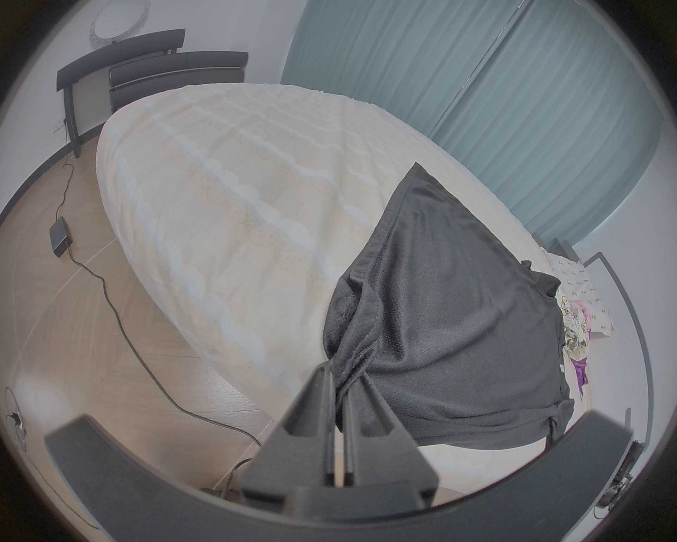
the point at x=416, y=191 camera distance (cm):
25.8
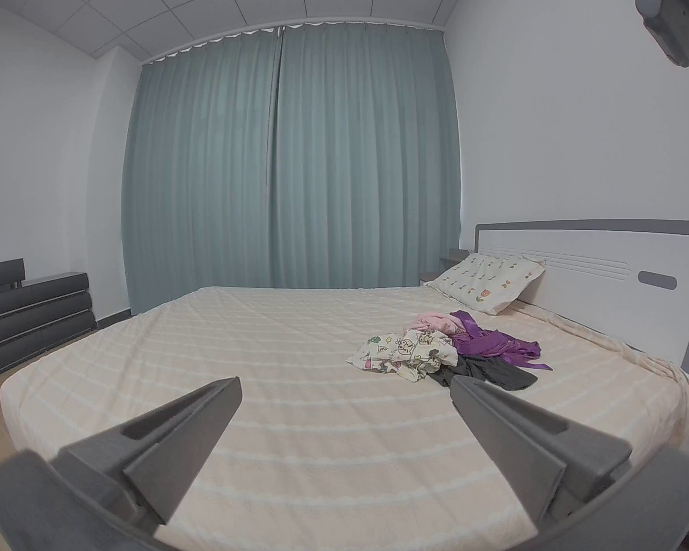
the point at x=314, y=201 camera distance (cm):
180.7
